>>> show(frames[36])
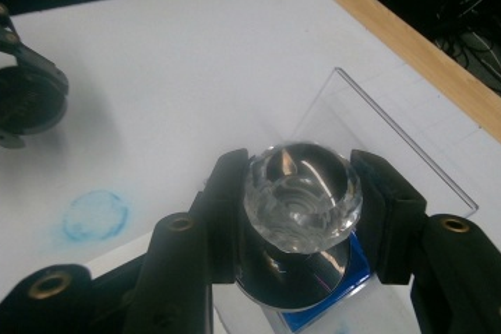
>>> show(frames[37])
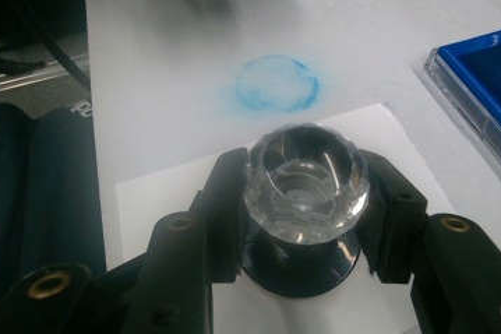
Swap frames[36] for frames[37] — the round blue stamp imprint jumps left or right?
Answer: Right
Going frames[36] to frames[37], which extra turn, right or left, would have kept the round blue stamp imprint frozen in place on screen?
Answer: Right
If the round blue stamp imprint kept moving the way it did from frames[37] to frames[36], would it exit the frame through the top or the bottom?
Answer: The bottom
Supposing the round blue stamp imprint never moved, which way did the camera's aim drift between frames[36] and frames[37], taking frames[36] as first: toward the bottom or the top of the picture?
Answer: The bottom
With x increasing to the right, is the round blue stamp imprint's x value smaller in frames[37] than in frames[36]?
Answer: No
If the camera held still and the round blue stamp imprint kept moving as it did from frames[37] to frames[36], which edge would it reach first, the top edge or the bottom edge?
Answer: The bottom edge
